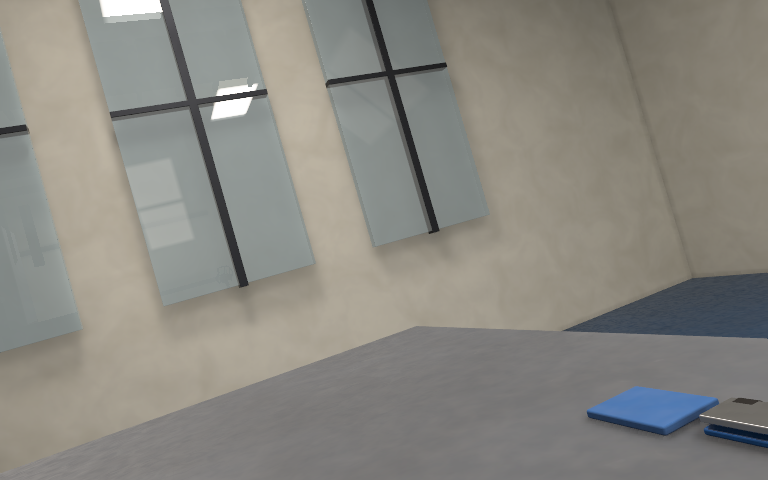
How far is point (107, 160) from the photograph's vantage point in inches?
153.43

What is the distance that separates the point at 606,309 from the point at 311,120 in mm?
3262

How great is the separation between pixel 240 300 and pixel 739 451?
3846mm

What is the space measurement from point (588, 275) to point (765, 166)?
1.741 metres

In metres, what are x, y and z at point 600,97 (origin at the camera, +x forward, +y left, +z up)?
(5.644, -2.186, 1.439)

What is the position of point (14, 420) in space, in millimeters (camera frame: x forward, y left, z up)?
(3510, 2319, -1133)

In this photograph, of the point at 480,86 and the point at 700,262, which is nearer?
the point at 480,86

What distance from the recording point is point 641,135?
5.783m

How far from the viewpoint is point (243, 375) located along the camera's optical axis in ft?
13.272

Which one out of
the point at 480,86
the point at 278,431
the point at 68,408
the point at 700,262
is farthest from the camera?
the point at 700,262

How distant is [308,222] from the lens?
4368mm

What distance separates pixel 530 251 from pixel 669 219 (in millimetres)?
1781

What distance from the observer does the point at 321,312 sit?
169.86 inches

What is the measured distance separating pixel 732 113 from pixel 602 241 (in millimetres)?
1575

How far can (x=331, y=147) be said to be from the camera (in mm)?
4517

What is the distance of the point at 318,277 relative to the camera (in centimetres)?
434.1

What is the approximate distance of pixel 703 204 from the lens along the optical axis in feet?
17.937

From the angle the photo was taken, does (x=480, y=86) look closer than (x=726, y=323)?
No

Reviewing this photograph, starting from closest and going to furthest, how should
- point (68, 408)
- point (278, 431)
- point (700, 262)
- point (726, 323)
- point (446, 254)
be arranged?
point (278, 431)
point (68, 408)
point (726, 323)
point (446, 254)
point (700, 262)

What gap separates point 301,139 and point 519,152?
205.7cm

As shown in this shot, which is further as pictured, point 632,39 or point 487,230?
point 632,39

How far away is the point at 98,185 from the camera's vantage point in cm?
385.6

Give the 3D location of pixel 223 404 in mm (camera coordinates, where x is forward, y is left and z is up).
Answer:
(1509, 433, -444)
